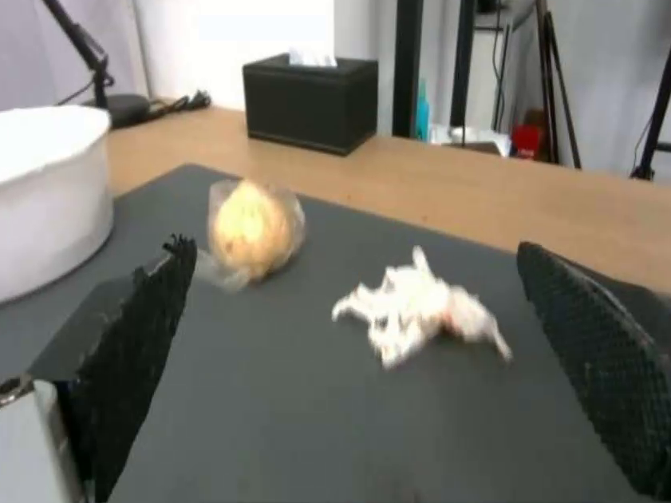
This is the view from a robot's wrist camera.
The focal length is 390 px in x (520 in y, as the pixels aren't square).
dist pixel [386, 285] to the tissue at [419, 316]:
4.6 cm.
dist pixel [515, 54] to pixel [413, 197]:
178.5 cm.
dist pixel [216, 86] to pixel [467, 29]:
78.9 cm.
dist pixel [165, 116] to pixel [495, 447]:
79.7 cm.
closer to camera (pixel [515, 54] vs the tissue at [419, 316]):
The tissue at [419, 316].
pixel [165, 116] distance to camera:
81.5 cm.
